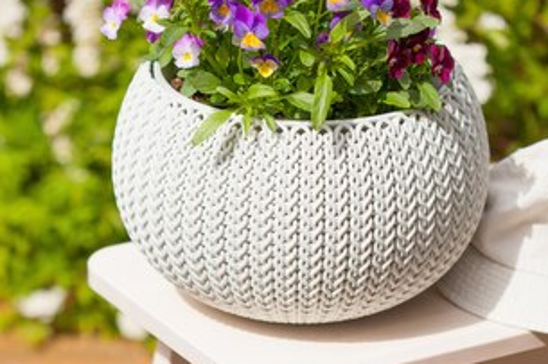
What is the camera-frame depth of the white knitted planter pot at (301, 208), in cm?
207.7
